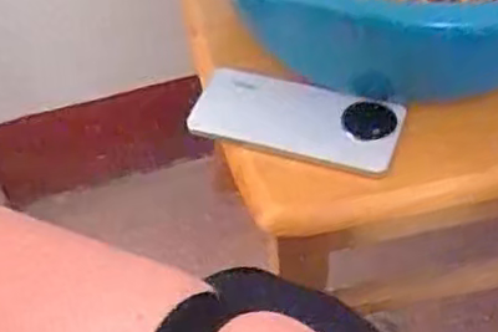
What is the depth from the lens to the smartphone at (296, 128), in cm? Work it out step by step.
Opposite edges: (197, 99), (397, 145)
True size across the line of sight ~ 16.3 cm
Size in the image = sqrt((397 - 197)**2 + (145 - 99)**2) = 205 px
Focal length ~ 780 px
Distance from the camera = focal length * true size / size in the image = 780 * 16.3 / 205 = 62.0 cm
